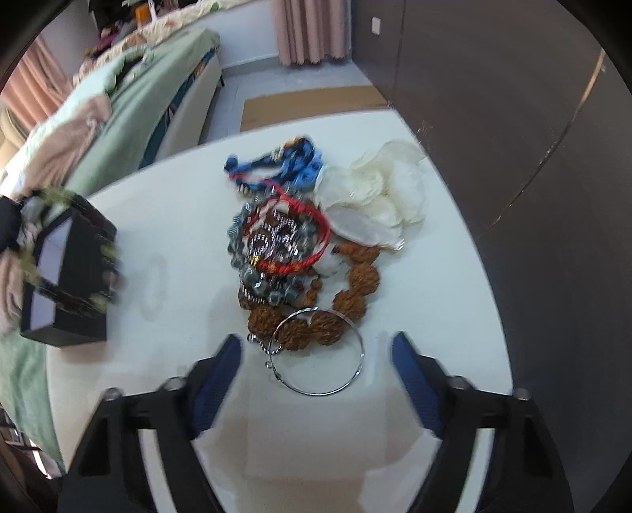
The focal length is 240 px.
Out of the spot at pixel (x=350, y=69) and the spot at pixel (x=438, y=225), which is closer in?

the spot at pixel (x=438, y=225)

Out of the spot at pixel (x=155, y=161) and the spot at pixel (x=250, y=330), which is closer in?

the spot at pixel (x=250, y=330)

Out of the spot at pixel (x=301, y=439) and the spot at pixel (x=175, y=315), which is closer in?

the spot at pixel (x=301, y=439)

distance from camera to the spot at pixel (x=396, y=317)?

13.6cm

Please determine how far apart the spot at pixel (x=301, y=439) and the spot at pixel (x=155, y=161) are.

65.3cm

